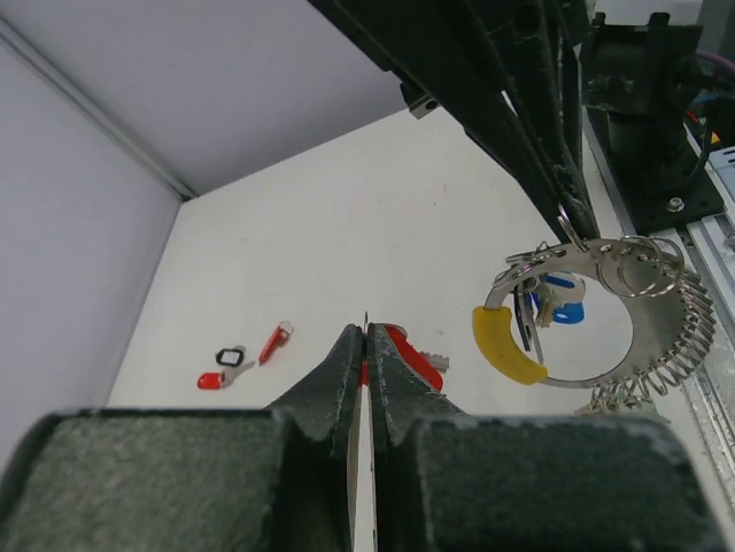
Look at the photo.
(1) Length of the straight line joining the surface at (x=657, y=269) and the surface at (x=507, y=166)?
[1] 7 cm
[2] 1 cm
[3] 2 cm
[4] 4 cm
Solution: 1
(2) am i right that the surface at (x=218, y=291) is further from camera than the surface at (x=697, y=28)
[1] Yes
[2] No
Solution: 1
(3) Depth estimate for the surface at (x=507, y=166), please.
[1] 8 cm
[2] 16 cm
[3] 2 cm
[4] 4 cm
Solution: 2
